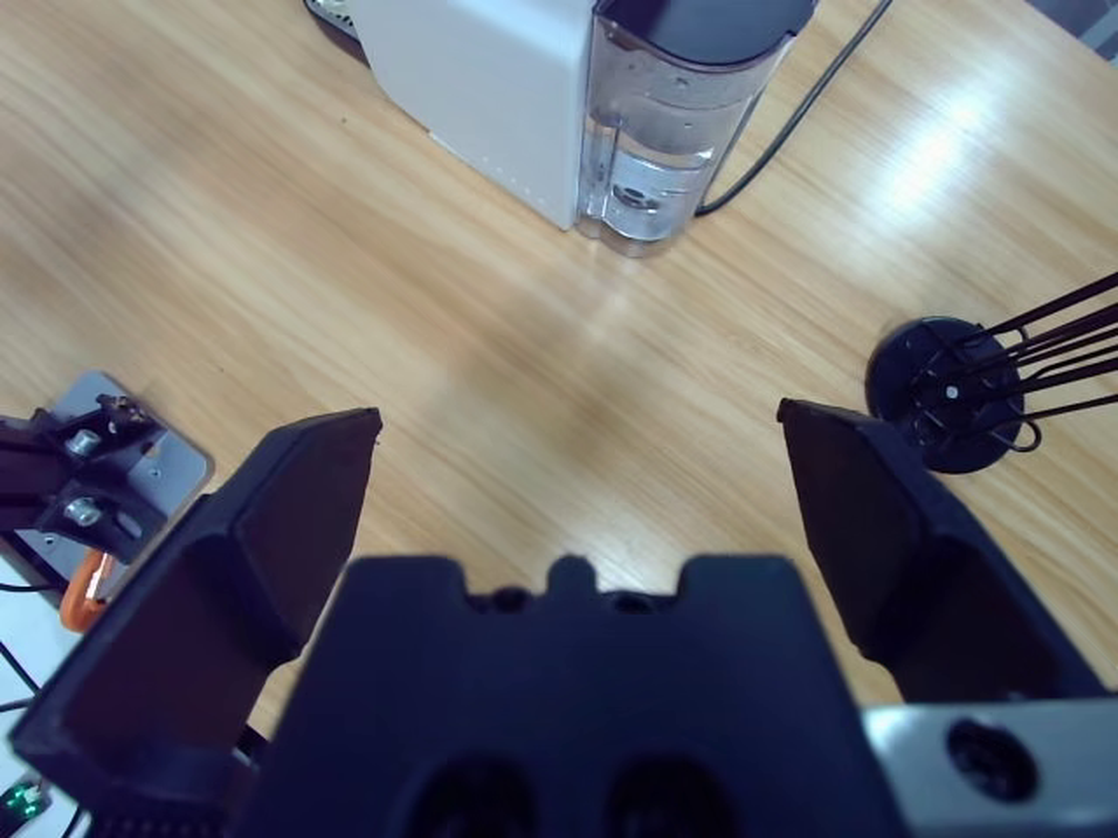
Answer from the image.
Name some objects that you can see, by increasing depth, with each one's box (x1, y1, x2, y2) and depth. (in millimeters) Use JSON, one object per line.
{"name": "white coffee machine", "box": [348, 0, 816, 255], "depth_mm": 256}
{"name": "black wire rack", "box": [866, 272, 1118, 473], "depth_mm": 358}

